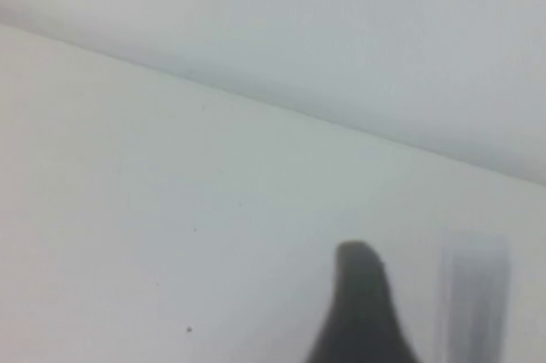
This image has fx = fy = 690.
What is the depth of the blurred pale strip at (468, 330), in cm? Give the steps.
True size: about 3.2 cm
Opposite edges: (439, 329), (504, 333)
Size in the image = sqrt((504 - 439)^2 + (333 - 329)^2) = 65 px
Distance = focal length * true size / size in the image = 690 * 3.2 / 65 = 34.0 cm
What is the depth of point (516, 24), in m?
0.417
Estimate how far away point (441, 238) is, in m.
0.418
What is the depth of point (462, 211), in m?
0.439
